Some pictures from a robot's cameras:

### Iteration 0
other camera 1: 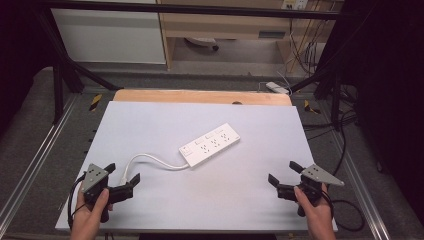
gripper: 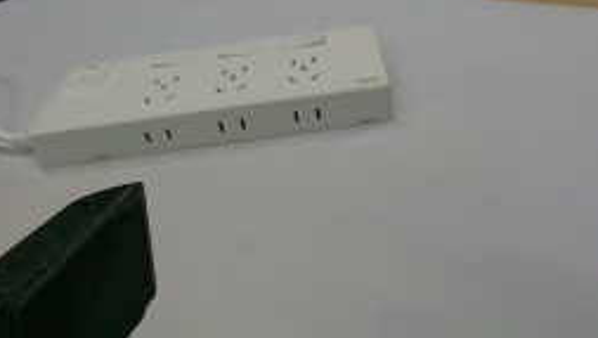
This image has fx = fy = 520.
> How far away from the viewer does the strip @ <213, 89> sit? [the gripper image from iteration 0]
312 millimeters
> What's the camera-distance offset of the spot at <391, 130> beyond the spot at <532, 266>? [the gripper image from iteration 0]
91 millimeters

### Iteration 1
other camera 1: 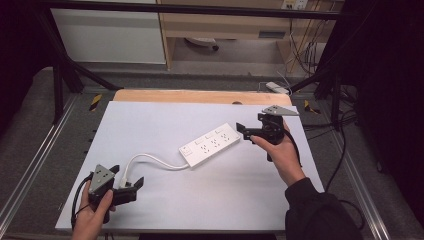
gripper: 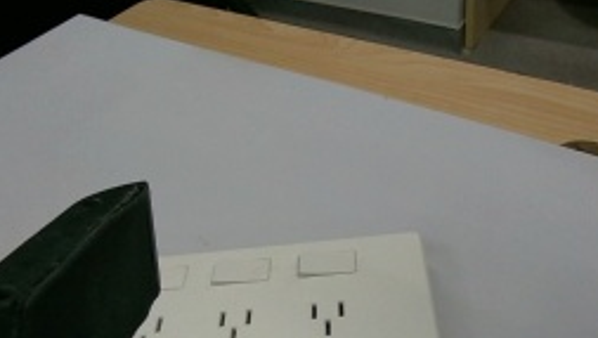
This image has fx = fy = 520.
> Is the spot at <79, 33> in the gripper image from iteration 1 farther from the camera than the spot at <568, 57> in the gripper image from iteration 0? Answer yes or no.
yes
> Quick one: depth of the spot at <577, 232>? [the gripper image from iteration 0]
208 millimeters
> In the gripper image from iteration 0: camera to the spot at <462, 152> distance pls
264 millimeters
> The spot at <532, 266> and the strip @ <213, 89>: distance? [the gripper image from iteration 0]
203 millimeters
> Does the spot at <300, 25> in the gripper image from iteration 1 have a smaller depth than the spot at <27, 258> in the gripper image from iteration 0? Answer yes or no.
no
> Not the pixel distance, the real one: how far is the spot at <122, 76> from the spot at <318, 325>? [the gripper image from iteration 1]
342 millimeters
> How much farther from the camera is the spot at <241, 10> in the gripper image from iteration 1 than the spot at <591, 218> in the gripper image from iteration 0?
1344 millimeters
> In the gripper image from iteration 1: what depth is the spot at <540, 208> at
287 millimeters
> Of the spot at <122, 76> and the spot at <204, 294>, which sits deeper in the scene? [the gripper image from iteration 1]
the spot at <122, 76>
